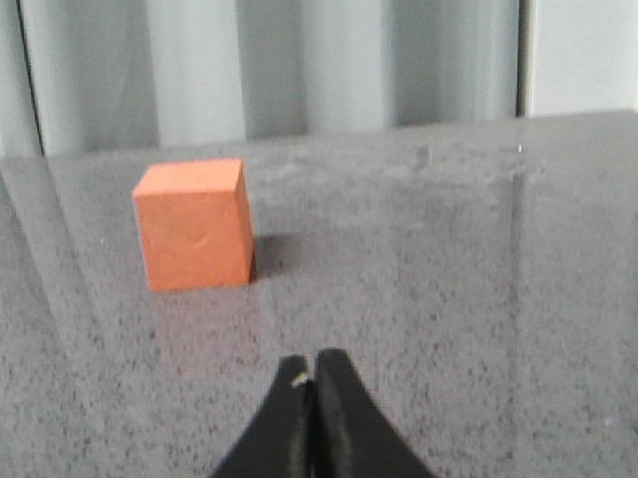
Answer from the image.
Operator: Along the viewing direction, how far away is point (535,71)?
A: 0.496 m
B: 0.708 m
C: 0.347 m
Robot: B
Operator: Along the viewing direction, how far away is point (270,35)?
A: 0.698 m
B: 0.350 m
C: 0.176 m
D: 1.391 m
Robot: A
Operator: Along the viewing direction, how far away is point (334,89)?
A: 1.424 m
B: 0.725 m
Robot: B
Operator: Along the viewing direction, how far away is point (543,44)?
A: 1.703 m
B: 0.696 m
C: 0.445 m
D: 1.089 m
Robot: B
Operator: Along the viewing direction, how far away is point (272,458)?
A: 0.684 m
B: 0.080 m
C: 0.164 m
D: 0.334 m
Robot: B
